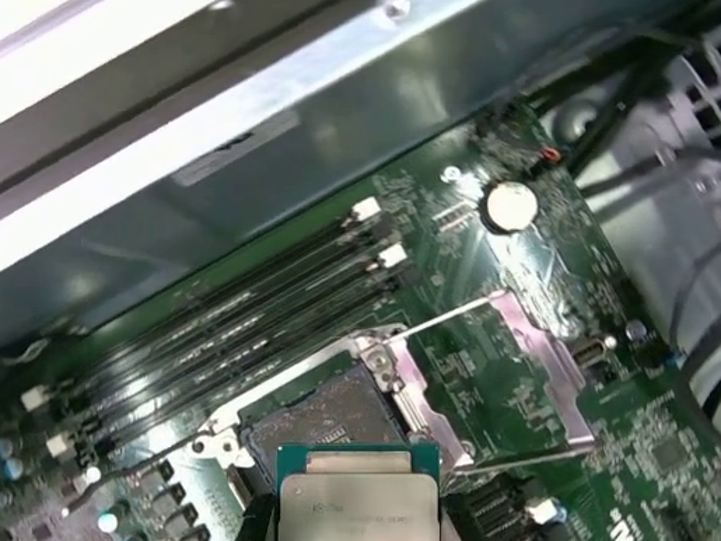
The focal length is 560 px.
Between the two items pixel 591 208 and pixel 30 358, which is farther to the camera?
pixel 591 208

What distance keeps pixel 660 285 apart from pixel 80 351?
0.826 feet

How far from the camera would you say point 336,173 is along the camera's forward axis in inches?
8.13

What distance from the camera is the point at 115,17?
0.245m

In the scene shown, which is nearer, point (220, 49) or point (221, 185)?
point (220, 49)

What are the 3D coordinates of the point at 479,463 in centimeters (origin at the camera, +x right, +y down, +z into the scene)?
(4.9, 8.0, 23.0)

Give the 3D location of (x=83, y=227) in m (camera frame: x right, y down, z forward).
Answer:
(-0.042, -0.006, 0.081)

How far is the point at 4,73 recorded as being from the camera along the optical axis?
0.241 meters

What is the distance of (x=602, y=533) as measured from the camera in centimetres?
23.2

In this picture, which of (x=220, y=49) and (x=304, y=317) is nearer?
(x=220, y=49)

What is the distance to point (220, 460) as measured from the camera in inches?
8.68

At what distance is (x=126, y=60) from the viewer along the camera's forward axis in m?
0.078

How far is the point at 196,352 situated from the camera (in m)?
0.223

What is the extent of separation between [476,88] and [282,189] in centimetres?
7.7

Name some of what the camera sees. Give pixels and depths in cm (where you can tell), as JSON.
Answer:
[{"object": "open socket", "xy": [321, 435]}, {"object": "cpu", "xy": [359, 534], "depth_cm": 14.6}]

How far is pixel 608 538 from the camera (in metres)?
0.232

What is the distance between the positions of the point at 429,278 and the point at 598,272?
0.071 metres

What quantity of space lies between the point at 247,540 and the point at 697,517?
20.7cm
